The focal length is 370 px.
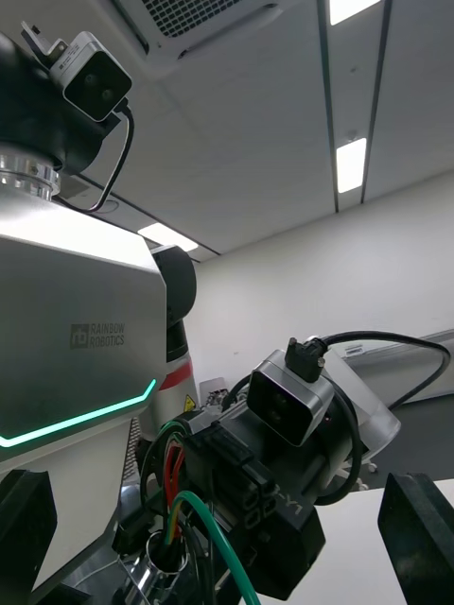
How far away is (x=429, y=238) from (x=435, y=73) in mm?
2470

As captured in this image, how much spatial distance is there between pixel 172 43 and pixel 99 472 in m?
2.516

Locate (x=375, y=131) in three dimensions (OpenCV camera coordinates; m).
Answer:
(1.572, -1.764, 3.783)

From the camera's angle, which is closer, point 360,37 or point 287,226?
point 360,37

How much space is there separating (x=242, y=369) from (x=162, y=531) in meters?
5.810

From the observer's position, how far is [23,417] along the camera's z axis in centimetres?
20.5

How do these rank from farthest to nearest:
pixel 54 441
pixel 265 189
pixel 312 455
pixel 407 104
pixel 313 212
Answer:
pixel 313 212, pixel 265 189, pixel 407 104, pixel 312 455, pixel 54 441

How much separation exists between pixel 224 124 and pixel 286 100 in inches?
21.47

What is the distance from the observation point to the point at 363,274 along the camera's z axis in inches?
210.92

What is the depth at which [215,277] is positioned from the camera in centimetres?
644.8

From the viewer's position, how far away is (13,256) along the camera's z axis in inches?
7.65

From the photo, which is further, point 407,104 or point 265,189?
point 265,189

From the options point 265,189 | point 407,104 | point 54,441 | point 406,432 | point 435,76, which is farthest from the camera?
point 265,189

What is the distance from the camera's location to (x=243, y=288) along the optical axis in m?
6.174

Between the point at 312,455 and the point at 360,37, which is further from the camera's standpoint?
the point at 360,37

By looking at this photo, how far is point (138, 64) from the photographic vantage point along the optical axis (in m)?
2.310

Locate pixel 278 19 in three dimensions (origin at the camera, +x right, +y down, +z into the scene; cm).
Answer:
(35.7, -179.0, 231.3)

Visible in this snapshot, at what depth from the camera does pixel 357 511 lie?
3.073ft

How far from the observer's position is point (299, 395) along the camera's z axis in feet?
0.626

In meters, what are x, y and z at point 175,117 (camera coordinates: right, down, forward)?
(-0.378, -1.519, 3.019)

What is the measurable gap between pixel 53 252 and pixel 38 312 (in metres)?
0.036

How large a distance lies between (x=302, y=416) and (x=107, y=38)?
2.593 meters

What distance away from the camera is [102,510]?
0.950 ft
